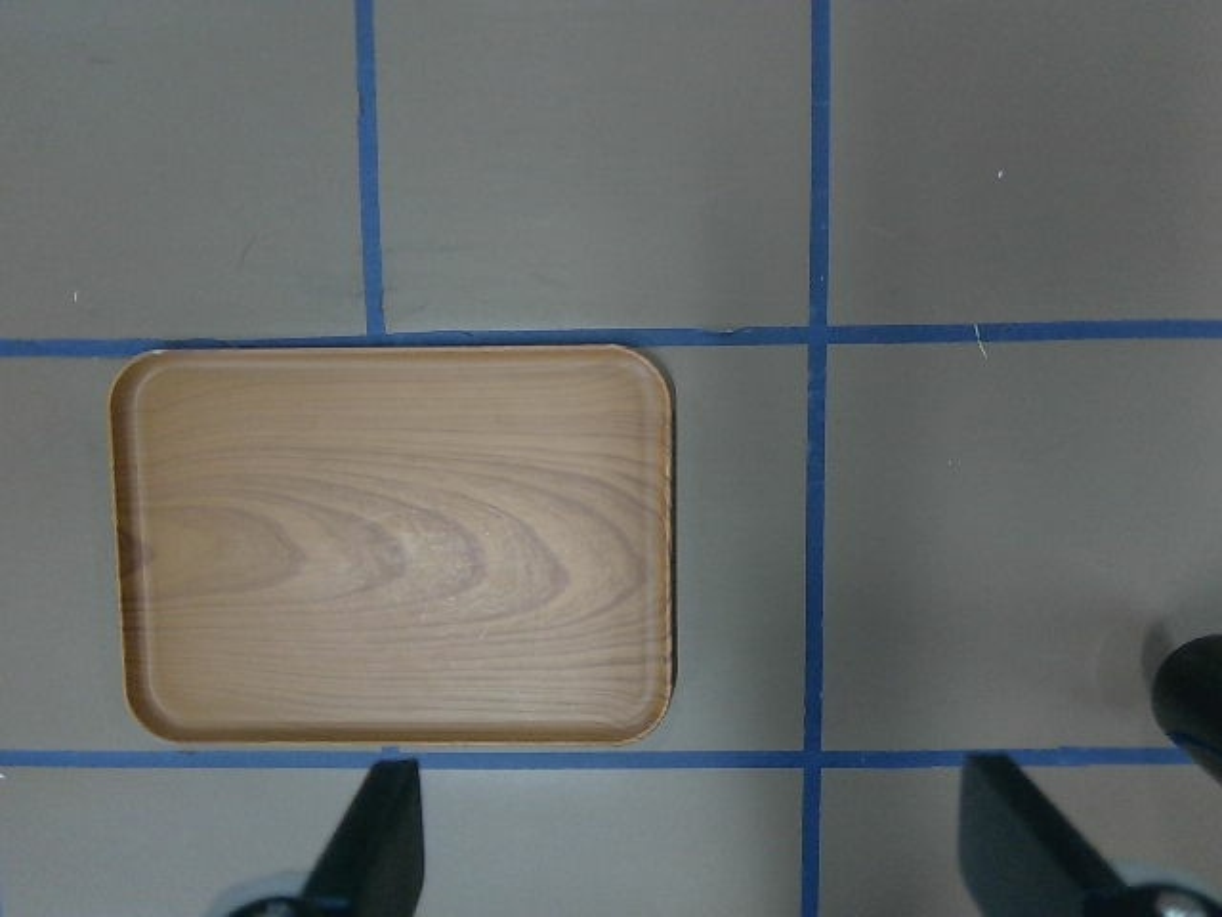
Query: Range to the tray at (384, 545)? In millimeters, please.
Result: 501mm
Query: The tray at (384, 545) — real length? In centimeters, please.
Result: 31.5cm
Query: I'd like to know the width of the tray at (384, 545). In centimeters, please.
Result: 22.4cm
